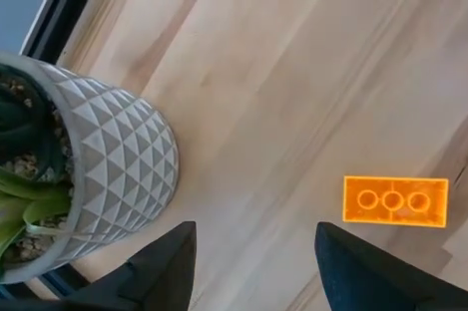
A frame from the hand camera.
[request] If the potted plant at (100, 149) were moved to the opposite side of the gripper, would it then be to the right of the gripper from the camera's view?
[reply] yes
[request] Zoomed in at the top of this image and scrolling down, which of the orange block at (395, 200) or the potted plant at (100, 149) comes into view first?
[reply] the potted plant
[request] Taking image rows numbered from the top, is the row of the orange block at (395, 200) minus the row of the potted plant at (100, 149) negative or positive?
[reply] positive
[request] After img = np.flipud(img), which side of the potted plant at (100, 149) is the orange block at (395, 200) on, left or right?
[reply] right
